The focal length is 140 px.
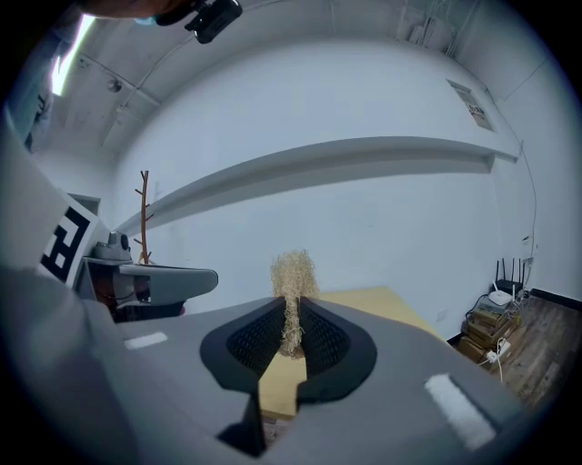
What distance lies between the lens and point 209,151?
2.282 ft

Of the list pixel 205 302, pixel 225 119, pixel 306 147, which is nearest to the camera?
pixel 306 147

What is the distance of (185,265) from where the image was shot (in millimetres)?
909

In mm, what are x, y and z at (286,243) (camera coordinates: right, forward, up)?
(-29, 745, -64)

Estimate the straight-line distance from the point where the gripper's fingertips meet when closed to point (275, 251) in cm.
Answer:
65.8

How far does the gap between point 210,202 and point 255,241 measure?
0.444m

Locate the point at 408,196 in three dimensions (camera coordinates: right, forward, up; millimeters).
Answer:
(636, 603, 195)

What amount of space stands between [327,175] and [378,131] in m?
0.350

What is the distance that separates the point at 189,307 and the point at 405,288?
1.540 m

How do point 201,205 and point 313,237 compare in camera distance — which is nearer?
point 313,237

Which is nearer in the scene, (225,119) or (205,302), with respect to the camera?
(225,119)

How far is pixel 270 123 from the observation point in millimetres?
620

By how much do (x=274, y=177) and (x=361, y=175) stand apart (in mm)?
493

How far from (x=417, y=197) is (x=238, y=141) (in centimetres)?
104.4

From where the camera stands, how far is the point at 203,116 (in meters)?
0.726

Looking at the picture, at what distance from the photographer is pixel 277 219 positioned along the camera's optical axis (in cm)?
76.0

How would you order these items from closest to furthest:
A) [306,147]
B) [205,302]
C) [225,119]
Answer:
[306,147]
[225,119]
[205,302]

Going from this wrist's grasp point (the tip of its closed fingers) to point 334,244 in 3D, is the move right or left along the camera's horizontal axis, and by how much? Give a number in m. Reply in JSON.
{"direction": "right", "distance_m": 0.224}

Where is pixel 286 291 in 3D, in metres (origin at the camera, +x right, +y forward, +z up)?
(-0.004, 0.110, -0.050)

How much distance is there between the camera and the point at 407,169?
0.604 metres

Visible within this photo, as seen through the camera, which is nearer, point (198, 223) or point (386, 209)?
point (386, 209)

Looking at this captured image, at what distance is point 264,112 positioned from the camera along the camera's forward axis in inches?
24.71

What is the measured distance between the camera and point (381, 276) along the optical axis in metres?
0.620

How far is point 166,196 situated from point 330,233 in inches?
45.98

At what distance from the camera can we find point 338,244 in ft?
2.246

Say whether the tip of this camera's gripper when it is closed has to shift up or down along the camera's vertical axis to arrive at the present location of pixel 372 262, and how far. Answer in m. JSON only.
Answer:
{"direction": "down", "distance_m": 0.101}

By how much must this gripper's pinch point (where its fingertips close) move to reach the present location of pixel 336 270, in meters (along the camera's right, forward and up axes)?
(0.239, 0.571, -0.145)
